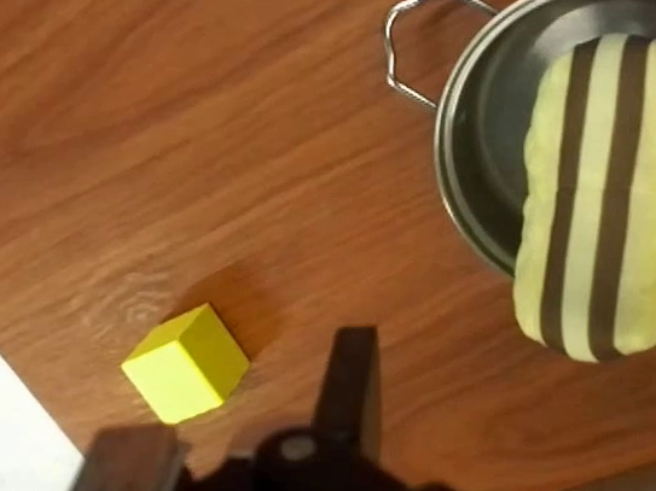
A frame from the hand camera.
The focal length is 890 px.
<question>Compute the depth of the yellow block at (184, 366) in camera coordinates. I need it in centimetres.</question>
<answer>Around 33.7 cm.</answer>
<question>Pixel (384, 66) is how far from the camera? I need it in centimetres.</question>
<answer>It's roughly 29.1 cm from the lens.</answer>
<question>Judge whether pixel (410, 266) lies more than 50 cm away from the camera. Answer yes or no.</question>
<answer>no</answer>
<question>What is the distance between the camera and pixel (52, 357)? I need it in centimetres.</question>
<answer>Pixel (52, 357) sits about 39.5 cm away.</answer>
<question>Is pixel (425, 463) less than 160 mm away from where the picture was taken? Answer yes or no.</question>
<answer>no</answer>
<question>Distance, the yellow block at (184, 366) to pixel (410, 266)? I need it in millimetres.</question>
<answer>About 91 mm apart.</answer>
